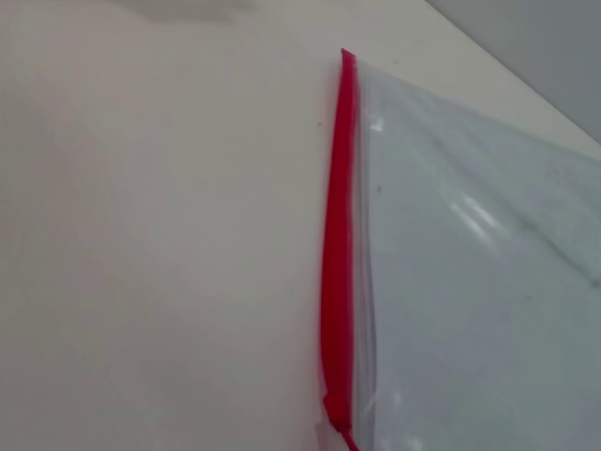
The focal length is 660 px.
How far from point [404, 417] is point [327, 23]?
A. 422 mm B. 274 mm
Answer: B
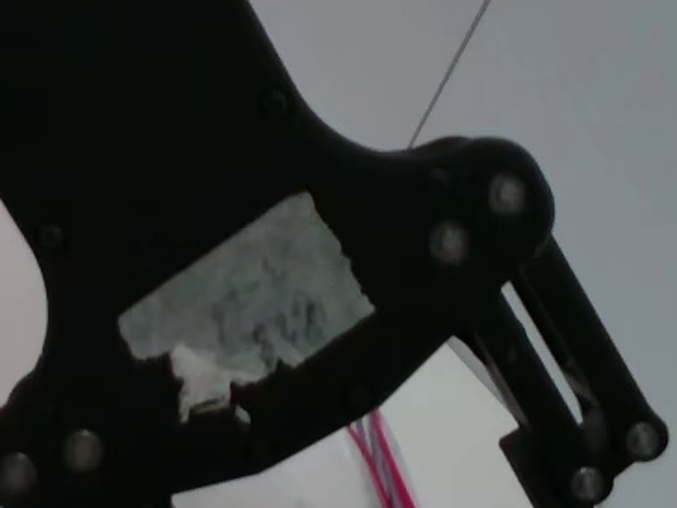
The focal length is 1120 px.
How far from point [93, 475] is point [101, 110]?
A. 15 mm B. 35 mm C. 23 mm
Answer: B
